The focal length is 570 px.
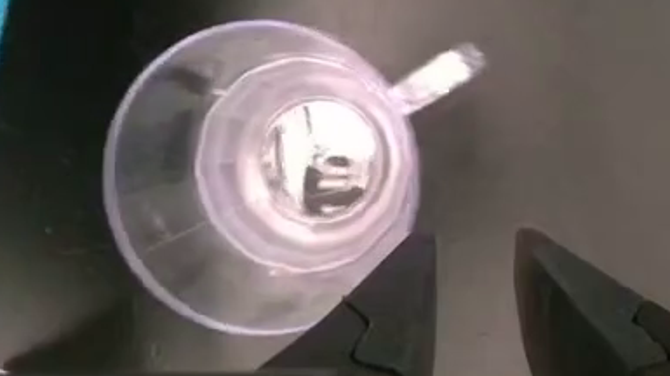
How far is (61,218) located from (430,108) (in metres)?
0.15

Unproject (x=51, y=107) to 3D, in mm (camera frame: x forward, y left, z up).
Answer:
(233, 107, 31)

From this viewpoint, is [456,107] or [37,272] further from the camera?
[37,272]

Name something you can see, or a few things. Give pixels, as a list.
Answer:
- tiny clear glass cup (265, 173)

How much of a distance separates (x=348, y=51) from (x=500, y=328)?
4.70 inches

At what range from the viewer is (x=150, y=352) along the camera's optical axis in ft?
0.77

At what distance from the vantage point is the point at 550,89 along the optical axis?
20.0cm

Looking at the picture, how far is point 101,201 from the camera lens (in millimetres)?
233

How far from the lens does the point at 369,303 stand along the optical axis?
0.07m

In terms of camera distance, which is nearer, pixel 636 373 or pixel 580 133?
pixel 636 373

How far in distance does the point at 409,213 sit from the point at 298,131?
5.2cm

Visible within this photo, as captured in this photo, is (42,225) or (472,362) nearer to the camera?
(472,362)

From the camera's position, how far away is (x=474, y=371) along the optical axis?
0.21m

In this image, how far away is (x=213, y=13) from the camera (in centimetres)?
21.9

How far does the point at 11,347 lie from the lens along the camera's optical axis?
0.24 meters

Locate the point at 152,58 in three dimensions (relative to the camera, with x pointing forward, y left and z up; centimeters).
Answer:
(22.4, 6.8, 4.9)

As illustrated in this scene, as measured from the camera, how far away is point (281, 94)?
0.21m
